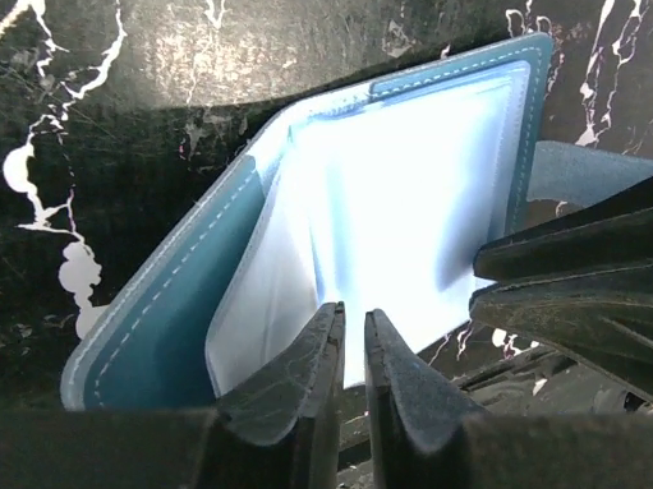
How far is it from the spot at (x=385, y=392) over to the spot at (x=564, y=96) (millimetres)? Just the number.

136

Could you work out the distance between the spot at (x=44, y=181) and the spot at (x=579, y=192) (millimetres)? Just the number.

154

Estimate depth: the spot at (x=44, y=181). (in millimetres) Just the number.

112

